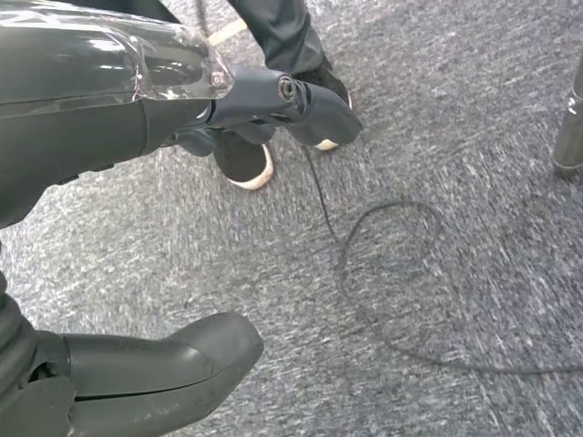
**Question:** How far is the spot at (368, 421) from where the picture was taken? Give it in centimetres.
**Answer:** 40.1 centimetres

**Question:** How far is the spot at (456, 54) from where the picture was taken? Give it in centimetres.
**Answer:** 55.9 centimetres

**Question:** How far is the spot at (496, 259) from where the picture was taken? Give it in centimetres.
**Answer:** 43.1 centimetres

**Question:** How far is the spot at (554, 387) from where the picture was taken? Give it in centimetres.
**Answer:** 36.9 centimetres

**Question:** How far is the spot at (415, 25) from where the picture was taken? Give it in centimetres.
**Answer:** 60.3 centimetres

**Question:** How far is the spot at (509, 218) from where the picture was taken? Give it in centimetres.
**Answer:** 44.5 centimetres

